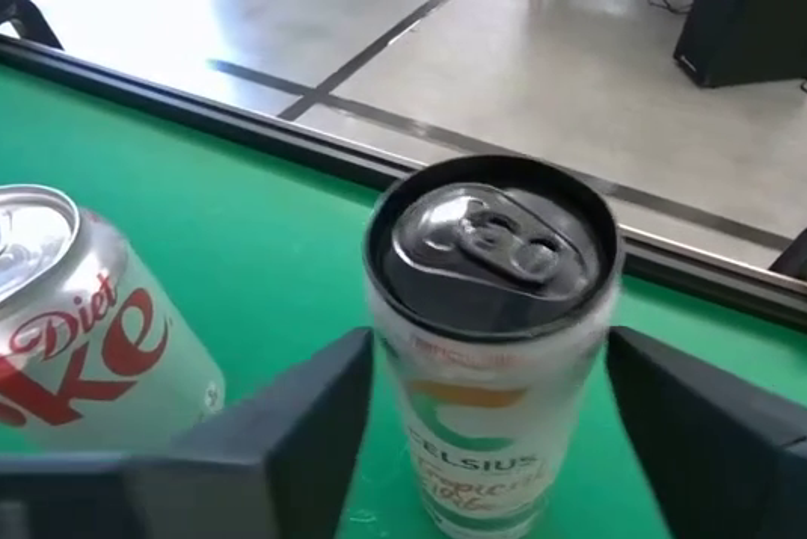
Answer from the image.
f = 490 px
**Question:** Sideways adjustment for the Diet Coke can at pixel 67,332 (centimetres)? Use signs: + is right.
**Answer:** -12.9

**Question:** Determine the axial distance between the fingertips and the Diet Coke can at pixel 67,332. Give it in centimetres.
**Answer:** 3.6

